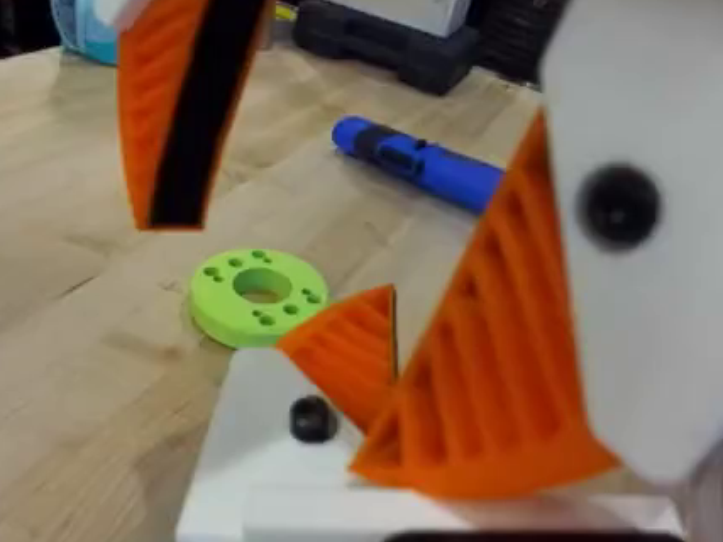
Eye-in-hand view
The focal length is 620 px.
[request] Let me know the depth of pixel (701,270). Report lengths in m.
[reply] Around 0.072 meters.
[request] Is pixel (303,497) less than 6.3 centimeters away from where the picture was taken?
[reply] No
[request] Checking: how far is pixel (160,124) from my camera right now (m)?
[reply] About 0.180 meters from the camera.
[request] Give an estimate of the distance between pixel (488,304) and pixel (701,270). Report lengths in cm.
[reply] Best guess: 4.4 centimeters.
